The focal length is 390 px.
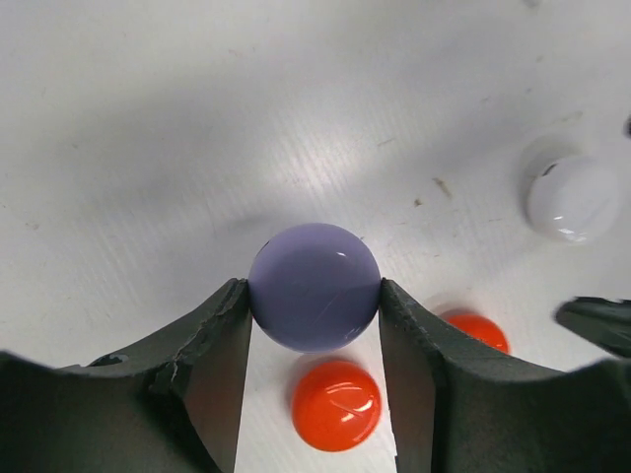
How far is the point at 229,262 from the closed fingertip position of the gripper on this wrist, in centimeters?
6.2

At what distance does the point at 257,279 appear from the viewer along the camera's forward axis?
132 millimetres

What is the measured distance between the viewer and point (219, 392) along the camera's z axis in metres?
0.092

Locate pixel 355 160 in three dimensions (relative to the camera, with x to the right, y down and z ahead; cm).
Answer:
(2.0, -4.0, 19.5)

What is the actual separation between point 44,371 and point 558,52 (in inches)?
10.04

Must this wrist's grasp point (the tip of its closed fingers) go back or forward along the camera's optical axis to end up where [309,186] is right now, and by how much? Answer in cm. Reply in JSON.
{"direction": "forward", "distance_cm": 4.4}

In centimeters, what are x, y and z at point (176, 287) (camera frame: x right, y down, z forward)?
(-6.9, 2.3, 19.0)

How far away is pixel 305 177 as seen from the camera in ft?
0.630

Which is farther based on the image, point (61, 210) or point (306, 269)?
point (61, 210)

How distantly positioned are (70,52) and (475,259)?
0.223 meters

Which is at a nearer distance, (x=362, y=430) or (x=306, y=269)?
(x=306, y=269)

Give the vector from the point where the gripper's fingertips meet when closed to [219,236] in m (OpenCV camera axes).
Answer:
(-0.047, -0.020, 0.040)

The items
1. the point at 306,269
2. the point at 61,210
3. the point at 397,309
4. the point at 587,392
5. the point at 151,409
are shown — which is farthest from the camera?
the point at 61,210

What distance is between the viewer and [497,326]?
212mm

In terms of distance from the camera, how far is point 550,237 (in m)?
0.214

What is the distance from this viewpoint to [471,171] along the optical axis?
0.208 meters

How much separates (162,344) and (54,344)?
0.140 m

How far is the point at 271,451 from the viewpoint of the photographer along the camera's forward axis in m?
0.216

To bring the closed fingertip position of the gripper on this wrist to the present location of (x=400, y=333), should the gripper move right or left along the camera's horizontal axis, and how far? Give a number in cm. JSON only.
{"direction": "right", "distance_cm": 2.2}

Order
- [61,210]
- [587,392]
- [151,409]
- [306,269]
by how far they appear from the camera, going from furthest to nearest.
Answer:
[61,210] → [306,269] → [151,409] → [587,392]

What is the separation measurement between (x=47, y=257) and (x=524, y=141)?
248 millimetres

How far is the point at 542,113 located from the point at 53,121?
24.3 centimetres

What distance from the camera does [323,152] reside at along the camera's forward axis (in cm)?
19.1

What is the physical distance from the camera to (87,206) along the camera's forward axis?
0.176 meters

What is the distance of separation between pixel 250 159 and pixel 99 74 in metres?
0.074

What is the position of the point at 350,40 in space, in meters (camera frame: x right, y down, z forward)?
(0.017, -0.096, 0.184)

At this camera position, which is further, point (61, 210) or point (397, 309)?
point (61, 210)
